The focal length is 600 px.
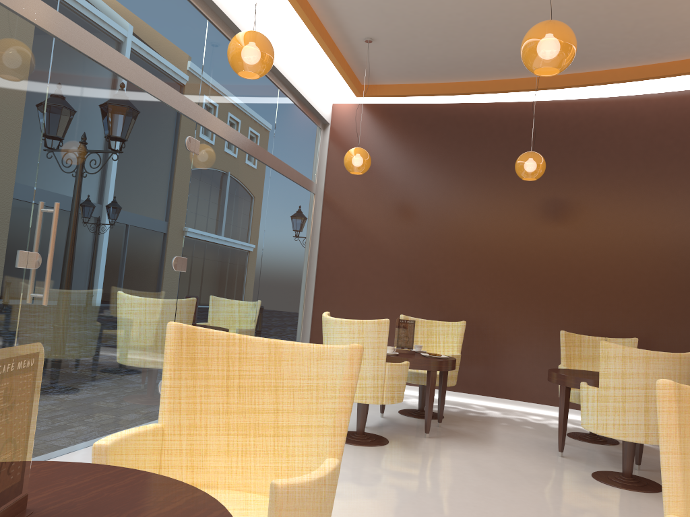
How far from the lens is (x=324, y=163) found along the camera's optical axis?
26.9 ft

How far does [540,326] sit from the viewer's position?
282 inches

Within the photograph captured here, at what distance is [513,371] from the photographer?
23.8 feet

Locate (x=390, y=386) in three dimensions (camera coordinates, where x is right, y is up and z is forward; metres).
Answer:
(0.36, -1.00, 4.67)

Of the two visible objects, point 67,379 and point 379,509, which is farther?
point 67,379

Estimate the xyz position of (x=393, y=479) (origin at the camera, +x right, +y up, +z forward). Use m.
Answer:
(0.32, -1.44, 3.90)

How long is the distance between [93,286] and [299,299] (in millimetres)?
4036

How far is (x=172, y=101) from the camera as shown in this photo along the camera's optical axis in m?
4.63

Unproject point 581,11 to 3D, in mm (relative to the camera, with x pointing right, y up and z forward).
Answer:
(2196, 2302, 5556)

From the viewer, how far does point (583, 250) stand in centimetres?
705

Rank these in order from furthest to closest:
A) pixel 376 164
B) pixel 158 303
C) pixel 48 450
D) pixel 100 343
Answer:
pixel 376 164, pixel 158 303, pixel 100 343, pixel 48 450

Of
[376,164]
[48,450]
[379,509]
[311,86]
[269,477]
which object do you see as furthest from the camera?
[376,164]

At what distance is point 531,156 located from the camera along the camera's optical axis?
589 centimetres

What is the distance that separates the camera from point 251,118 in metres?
6.02

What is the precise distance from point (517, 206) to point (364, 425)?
12.4 feet

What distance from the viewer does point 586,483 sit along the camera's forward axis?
4.24 metres

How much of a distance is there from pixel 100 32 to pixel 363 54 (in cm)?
376

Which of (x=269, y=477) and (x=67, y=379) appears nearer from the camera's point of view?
(x=269, y=477)

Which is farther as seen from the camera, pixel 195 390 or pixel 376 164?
pixel 376 164

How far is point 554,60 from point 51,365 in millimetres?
3389

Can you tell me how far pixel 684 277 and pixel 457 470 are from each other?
3.86 meters

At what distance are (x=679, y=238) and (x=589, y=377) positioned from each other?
2.62 meters

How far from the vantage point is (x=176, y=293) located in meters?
4.91
